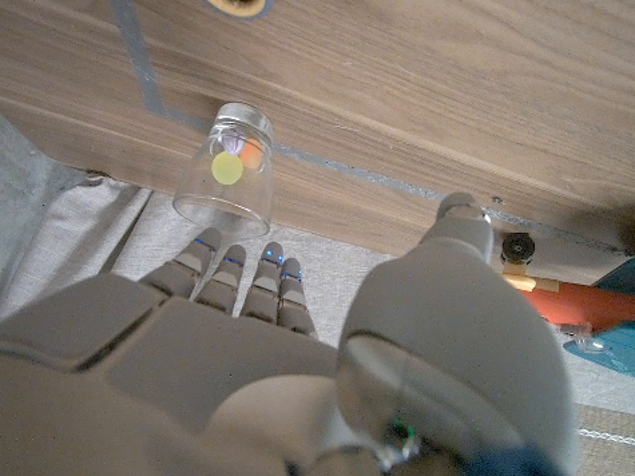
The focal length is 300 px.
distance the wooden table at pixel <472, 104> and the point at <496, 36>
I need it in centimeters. 5.8
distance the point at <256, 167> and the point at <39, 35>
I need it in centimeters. 21.2
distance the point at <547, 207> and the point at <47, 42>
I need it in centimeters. 55.4
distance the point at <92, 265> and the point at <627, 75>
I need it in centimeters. 65.7
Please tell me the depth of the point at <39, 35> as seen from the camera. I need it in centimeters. 25.0
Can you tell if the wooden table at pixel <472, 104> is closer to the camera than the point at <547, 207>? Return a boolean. True
